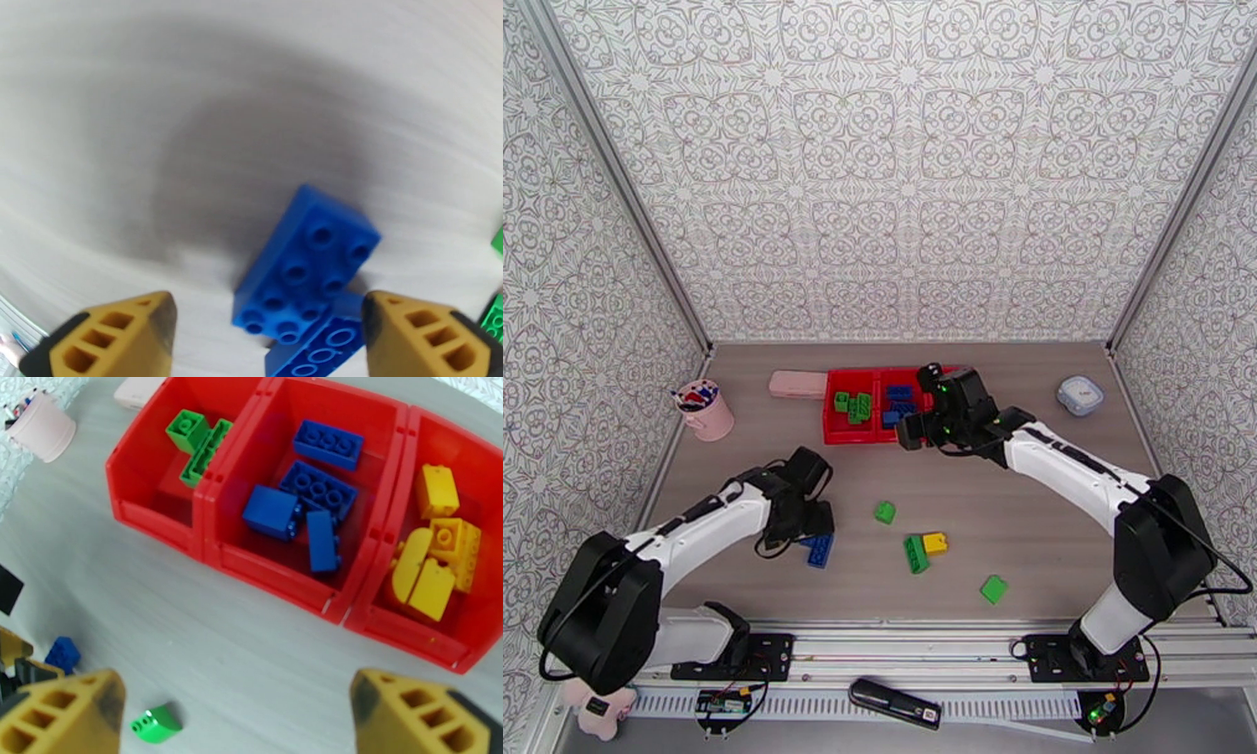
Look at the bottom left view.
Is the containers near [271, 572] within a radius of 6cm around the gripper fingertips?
No.

